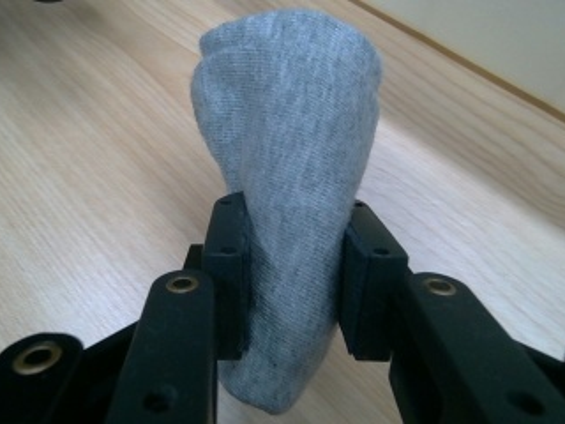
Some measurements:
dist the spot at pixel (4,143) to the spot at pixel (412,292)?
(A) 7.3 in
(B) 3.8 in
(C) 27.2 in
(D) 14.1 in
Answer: (A)
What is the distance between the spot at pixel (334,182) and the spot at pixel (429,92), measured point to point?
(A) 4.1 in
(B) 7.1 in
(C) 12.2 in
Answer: (A)
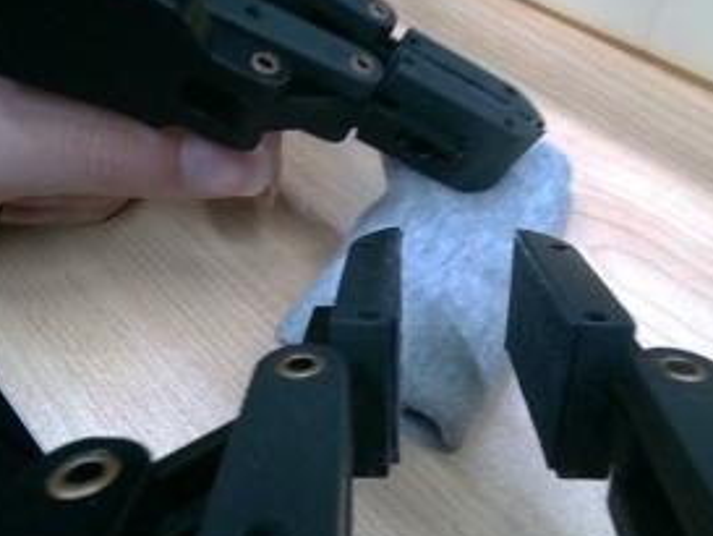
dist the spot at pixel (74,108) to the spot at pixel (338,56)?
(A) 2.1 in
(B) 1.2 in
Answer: (A)
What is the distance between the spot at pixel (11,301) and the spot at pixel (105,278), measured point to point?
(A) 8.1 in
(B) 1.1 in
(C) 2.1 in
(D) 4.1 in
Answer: (B)
